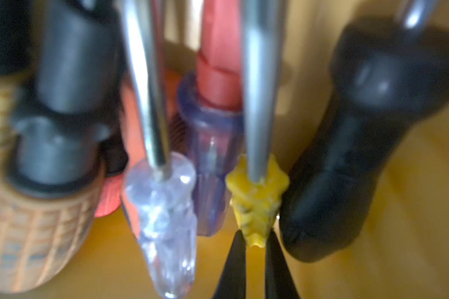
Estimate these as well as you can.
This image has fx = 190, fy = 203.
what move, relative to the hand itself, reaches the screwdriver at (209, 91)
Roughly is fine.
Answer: Left 0.01 meters; up 0.07 meters; back 0.00 meters
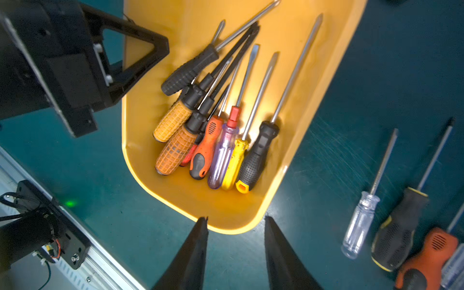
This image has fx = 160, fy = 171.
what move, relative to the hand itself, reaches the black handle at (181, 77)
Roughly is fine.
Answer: Left 0.06 meters; up 0.07 meters; forward 0.13 meters
